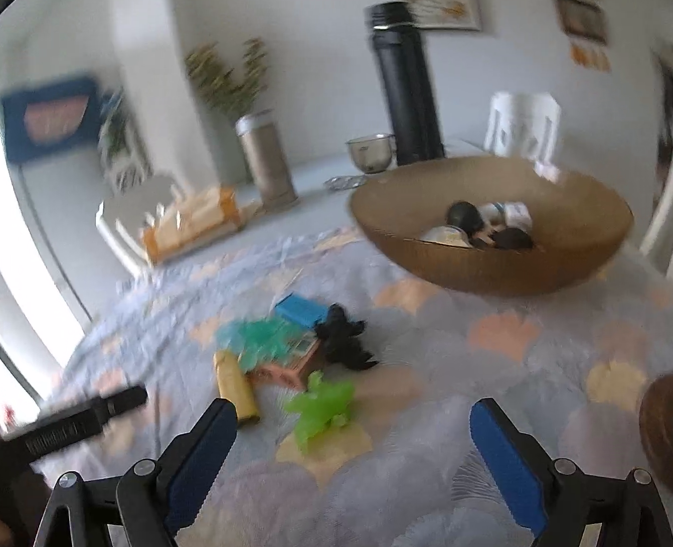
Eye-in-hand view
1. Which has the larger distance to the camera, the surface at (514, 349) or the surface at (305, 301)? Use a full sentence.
Checking the surface at (514, 349) against the surface at (305, 301), the farther from the camera turns out to be the surface at (305, 301).
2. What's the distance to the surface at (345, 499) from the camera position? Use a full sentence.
The z-distance from the camera to the surface at (345, 499) is 12.4 cm.
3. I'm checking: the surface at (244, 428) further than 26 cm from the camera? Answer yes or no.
No
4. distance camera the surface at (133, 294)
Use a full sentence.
The distance between the lens and the surface at (133, 294) is 43.2 cm.
